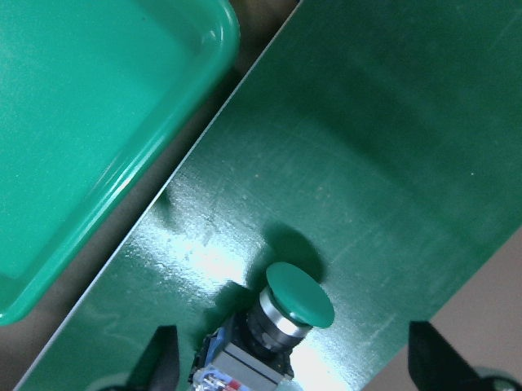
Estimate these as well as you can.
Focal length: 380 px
Query: Along the approach vector, what's the offset from the TCP to the green button at (x=281, y=320) (inches)?
Result: 0.4 in
